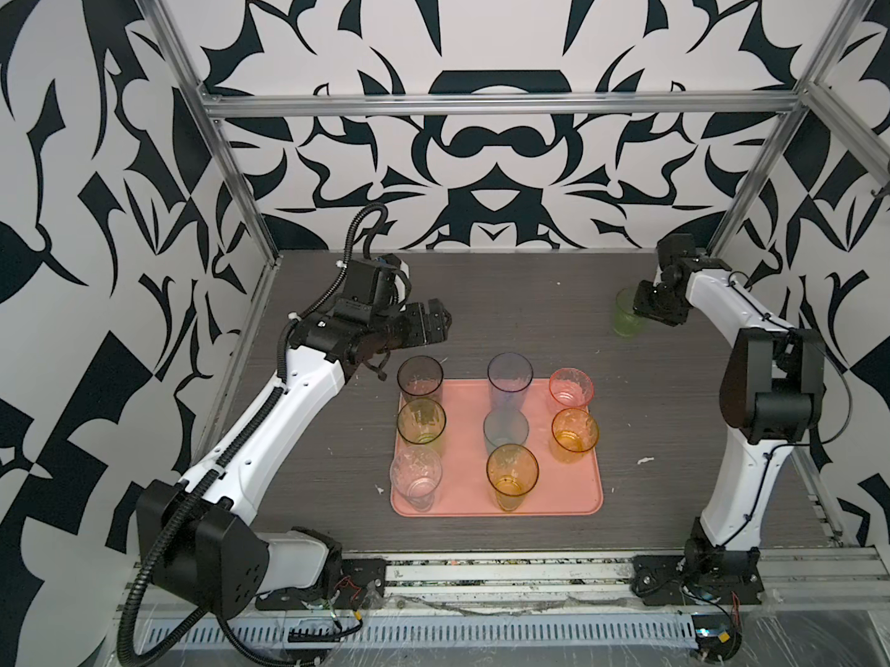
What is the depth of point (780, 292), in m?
1.022
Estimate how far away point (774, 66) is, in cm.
92.2
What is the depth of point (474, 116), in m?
0.997
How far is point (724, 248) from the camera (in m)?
1.253
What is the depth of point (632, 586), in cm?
75.6
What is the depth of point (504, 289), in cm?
123.7
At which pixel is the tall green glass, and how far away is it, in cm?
(419, 416), 85.0 cm
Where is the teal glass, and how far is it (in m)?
(500, 428), 0.872 m
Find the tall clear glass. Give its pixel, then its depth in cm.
(417, 478), 85.1 cm
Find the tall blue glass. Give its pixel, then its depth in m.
(508, 374), 0.860 m
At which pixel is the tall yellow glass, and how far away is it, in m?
(509, 477), 0.852 m
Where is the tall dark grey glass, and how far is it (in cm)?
(417, 374), 86.1 cm
